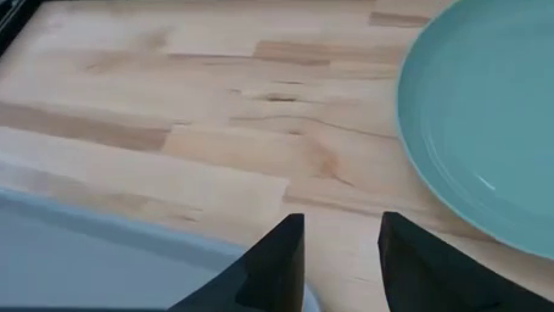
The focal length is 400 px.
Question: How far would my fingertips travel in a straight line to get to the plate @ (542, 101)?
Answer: ~27.9 cm

